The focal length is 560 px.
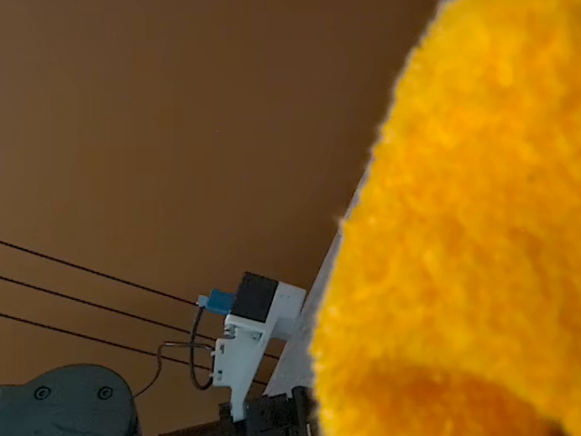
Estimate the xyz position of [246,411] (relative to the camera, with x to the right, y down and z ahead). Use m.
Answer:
(-0.021, 0.106, 0.367)

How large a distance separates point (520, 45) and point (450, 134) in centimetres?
1.1

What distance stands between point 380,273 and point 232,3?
756mm

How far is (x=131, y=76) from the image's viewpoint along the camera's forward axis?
762 millimetres

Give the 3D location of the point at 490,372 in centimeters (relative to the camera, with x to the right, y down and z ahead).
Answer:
(2.1, 1.5, 5.8)

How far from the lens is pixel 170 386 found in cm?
85.2

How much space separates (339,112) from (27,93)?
1.178 ft

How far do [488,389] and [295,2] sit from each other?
780 millimetres

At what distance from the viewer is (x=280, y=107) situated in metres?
0.804

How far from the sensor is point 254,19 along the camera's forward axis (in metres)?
0.777

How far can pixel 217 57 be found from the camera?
777mm

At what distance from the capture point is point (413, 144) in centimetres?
6.0

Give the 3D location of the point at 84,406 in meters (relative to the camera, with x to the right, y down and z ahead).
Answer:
(-0.092, 0.084, 0.324)

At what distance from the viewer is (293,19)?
788 millimetres

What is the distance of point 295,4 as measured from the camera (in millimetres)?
783

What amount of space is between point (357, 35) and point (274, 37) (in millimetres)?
115

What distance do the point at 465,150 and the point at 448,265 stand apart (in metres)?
0.011

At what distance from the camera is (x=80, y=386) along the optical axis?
330 mm
